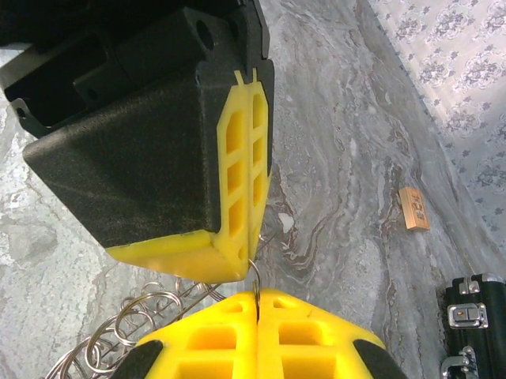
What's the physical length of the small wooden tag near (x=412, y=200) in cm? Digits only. 6.1
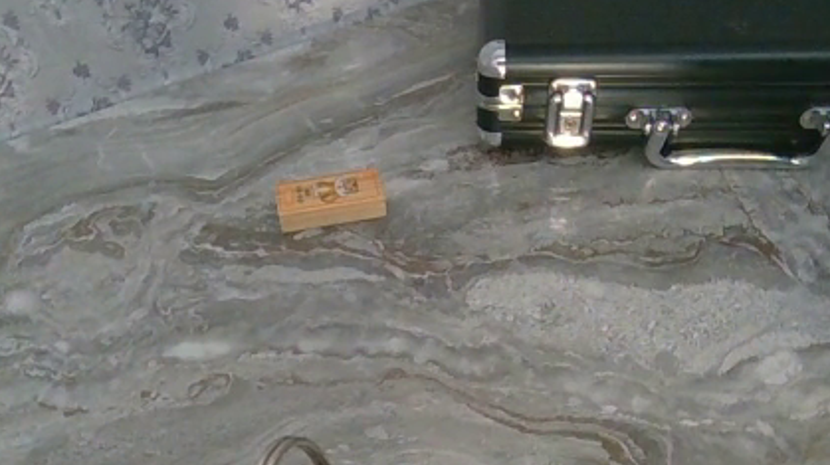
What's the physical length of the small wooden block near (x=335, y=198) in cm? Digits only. 6.0
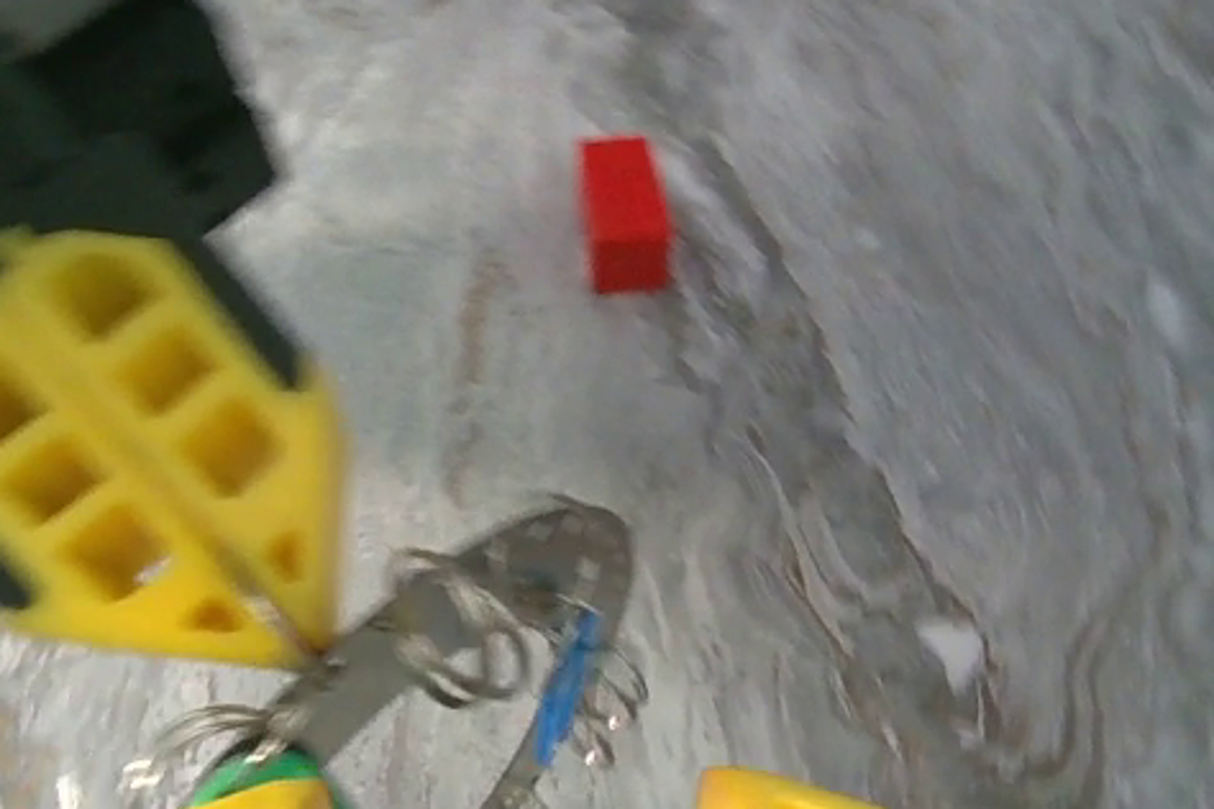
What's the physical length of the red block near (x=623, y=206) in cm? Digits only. 6.3
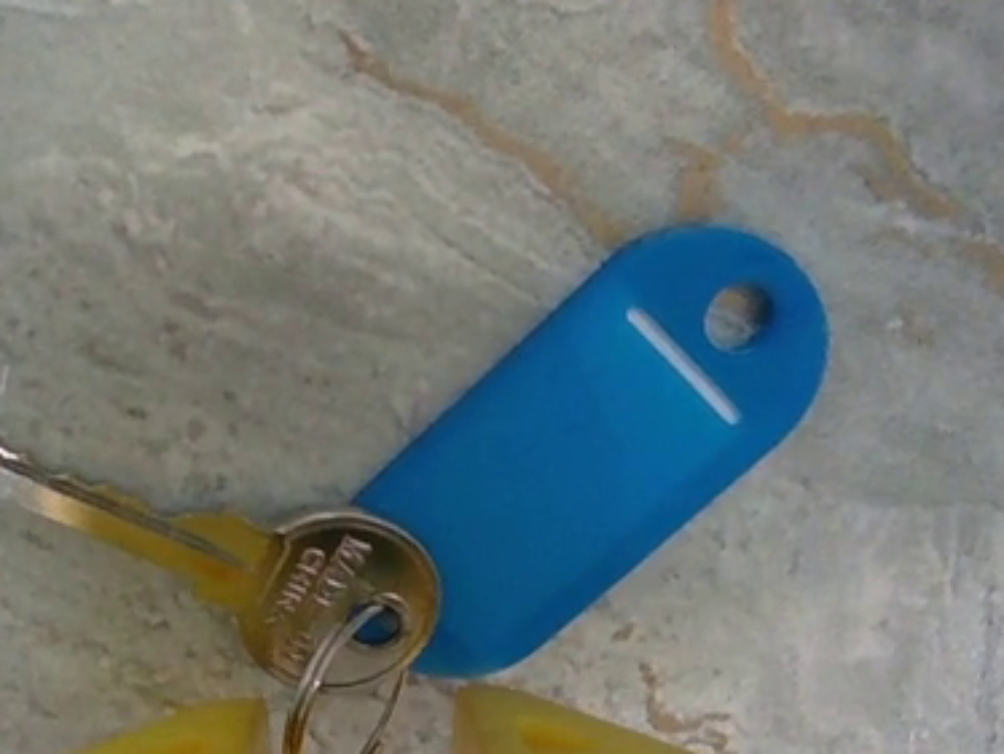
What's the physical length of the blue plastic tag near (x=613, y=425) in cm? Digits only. 3.9
